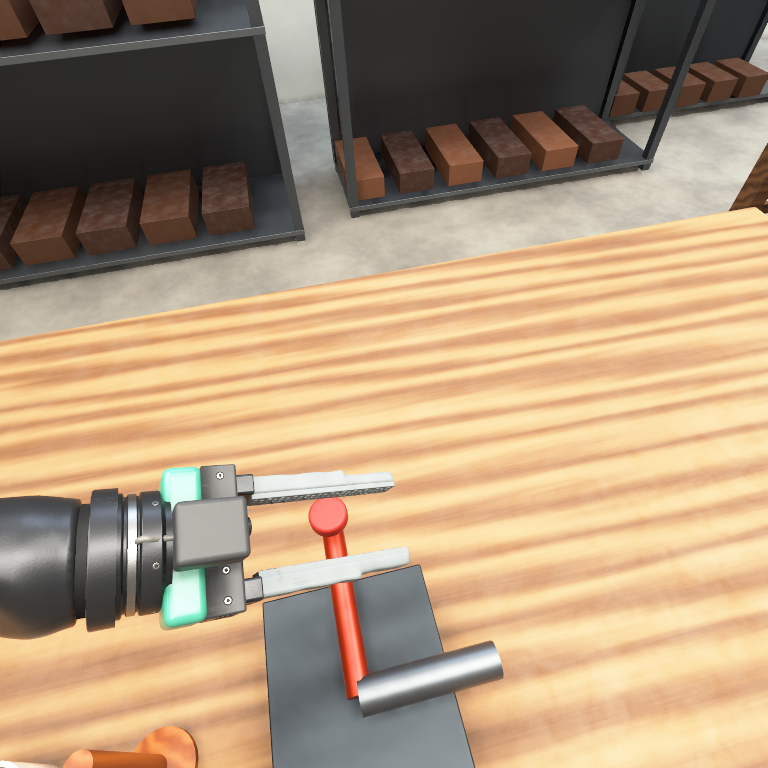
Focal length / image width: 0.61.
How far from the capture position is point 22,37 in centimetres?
162.2

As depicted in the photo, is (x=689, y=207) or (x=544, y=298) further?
(x=689, y=207)

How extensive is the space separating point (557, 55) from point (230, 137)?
1.83 m

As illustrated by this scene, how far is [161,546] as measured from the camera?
0.24 metres

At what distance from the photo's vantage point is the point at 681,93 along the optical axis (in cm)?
294.1

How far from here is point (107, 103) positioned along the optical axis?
7.456 ft

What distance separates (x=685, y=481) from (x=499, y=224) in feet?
6.58

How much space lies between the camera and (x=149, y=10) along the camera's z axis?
5.386 feet

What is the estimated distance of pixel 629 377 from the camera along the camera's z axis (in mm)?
762

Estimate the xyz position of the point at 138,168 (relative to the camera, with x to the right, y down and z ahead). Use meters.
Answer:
(-1.288, -1.131, 2.520)

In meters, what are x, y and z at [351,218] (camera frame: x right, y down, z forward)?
(-0.169, -0.863, 2.503)

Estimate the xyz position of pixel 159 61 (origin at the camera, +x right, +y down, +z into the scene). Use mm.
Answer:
(-1026, -1474, 2195)

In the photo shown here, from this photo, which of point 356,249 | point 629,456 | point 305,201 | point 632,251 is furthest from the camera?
point 305,201

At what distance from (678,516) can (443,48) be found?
104.83 inches

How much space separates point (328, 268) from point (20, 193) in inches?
66.80

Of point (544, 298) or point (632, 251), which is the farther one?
point (632, 251)

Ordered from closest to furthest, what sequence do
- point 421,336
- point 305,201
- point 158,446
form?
1. point 158,446
2. point 421,336
3. point 305,201

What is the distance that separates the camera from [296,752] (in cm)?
39.4

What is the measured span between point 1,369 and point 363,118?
7.833 feet

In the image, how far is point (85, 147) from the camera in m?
2.39

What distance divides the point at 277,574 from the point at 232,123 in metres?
2.71

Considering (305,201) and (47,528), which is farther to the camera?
(305,201)

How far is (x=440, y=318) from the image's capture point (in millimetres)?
864
